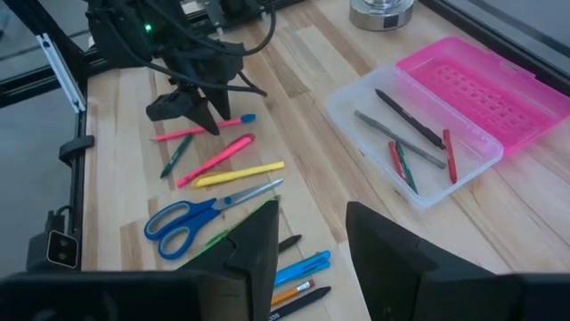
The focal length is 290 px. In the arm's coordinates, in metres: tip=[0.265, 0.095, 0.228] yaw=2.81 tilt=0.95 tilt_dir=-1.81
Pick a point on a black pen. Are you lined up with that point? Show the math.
Black pen: at (307, 299)
Where the gripper would land, going straight down: (325, 306)
Offset right in the image: about -0.018 m
Offset up in the image: about 0.006 m
Image right, in the arm's axes = (cos(yaw), sin(yaw)) = (cos(2.81), sin(2.81)) = (-0.946, 0.326)
Image up, in the arm's axes = (-sin(yaw), cos(yaw)) = (-0.326, -0.946)
Move = offset right * image right + offset up * image up = -0.018 * (-0.946, 0.326) + 0.006 * (-0.326, -0.946) = (0.015, -0.012) m
Target = tip + move = (0.265, 0.095) + (0.015, -0.012) = (0.280, 0.083) m
Length of the move = sqrt(0.015^2 + (-0.012)^2) = 0.019 m
Lined up (within 0.02 m)? 0.019 < 0.02, so yes
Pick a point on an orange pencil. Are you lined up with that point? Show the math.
Orange pencil: at (291, 292)
Where the gripper would land, going straight down: (325, 306)
Offset right in the image: about -0.036 m
Offset up in the image: about 0.013 m
Image right, in the arm's axes = (cos(yaw), sin(yaw)) = (cos(2.81), sin(2.81)) = (-0.946, 0.326)
Image up, in the arm's axes = (-sin(yaw), cos(yaw)) = (-0.326, -0.946)
Move = offset right * image right + offset up * image up = -0.036 * (-0.946, 0.326) + 0.013 * (-0.326, -0.946) = (0.030, -0.024) m
Target = tip + move = (0.265, 0.095) + (0.030, -0.024) = (0.295, 0.071) m
Length of the move = sqrt(0.030^2 + (-0.024)^2) = 0.038 m
Lined up (within 0.02 m)? 0.038 >= 0.02, so no
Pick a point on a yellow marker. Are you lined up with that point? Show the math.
Yellow marker: at (212, 178)
Where the gripper would land, going straight down: (325, 306)
Offset right in the image: about -0.150 m
Offset up in the image: about 0.168 m
Image right, in the arm's axes = (cos(yaw), sin(yaw)) = (cos(2.81), sin(2.81)) = (-0.946, 0.326)
Image up, in the arm's axes = (-sin(yaw), cos(yaw)) = (-0.326, -0.946)
Move = offset right * image right + offset up * image up = -0.150 * (-0.946, 0.326) + 0.168 * (-0.326, -0.946) = (0.087, -0.208) m
Target = tip + move = (0.265, 0.095) + (0.087, -0.208) = (0.352, -0.113) m
Length of the move = sqrt(0.087^2 + (-0.208)^2) = 0.225 m
Lined up (within 0.02 m)? 0.225 >= 0.02, so no
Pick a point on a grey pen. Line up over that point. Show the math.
Grey pen: at (362, 117)
Where the gripper would land, going straight down: (325, 306)
Offset right in the image: about 0.076 m
Offset up in the image: about 0.263 m
Image right, in the arm's axes = (cos(yaw), sin(yaw)) = (cos(2.81), sin(2.81)) = (-0.946, 0.326)
Image up, in the arm's axes = (-sin(yaw), cos(yaw)) = (-0.326, -0.946)
Move = offset right * image right + offset up * image up = 0.076 * (-0.946, 0.326) + 0.263 * (-0.326, -0.946) = (-0.158, -0.224) m
Target = tip + move = (0.265, 0.095) + (-0.158, -0.224) = (0.107, -0.129) m
Length of the move = sqrt((-0.158)^2 + (-0.224)^2) = 0.274 m
Already lined up (within 0.02 m)? 0.274 >= 0.02, so no
